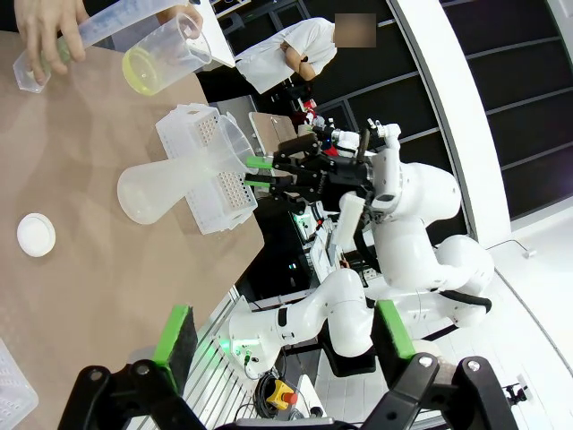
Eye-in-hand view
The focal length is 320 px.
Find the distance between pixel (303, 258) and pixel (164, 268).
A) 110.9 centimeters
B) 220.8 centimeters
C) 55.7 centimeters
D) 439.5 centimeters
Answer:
B) 220.8 centimeters
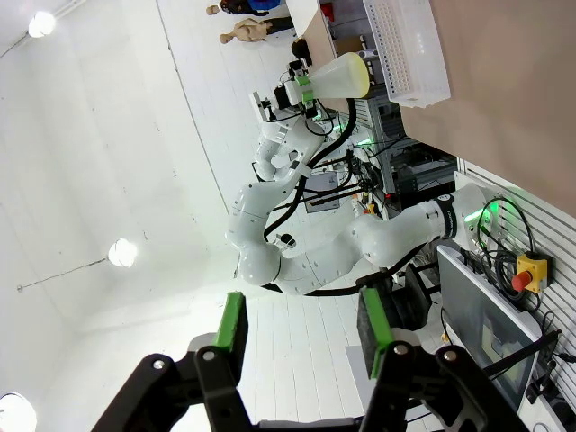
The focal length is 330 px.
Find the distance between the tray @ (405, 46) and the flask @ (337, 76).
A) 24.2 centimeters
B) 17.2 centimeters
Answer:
A) 24.2 centimeters
